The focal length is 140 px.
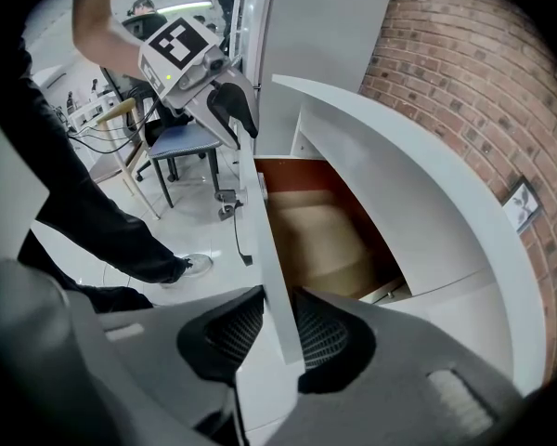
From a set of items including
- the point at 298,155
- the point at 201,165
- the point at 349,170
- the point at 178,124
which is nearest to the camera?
the point at 349,170

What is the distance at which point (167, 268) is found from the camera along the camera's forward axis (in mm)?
472

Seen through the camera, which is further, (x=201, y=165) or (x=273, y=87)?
(x=201, y=165)

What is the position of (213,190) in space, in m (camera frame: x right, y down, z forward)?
(-0.473, -0.233, 0.958)

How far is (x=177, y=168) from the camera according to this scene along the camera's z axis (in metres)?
1.033

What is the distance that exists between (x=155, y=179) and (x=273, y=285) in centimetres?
139.7

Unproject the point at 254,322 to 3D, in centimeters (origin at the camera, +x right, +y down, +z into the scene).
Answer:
(-1.8, 7.5, 9.2)

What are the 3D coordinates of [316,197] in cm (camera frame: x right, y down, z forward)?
(9.6, -6.5, 34.7)

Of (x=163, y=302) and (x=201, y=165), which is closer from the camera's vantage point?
(x=163, y=302)

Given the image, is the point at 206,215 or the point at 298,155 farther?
the point at 206,215

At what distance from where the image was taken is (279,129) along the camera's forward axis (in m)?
0.578

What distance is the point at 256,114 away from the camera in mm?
187

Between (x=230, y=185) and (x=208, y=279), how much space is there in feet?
2.289

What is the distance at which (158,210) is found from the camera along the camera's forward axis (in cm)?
80.6

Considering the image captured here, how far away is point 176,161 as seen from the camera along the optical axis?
108.2 centimetres

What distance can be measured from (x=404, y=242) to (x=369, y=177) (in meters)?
0.067

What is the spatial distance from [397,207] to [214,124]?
238 mm

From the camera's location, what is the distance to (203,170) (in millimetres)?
1062

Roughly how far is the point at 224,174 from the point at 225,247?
0.666m

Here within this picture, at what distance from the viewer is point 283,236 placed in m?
0.274

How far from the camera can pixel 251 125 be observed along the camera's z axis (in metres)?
0.190

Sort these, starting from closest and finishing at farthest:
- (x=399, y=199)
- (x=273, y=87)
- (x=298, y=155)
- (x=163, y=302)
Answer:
(x=399, y=199), (x=298, y=155), (x=273, y=87), (x=163, y=302)

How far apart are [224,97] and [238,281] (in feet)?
2.379
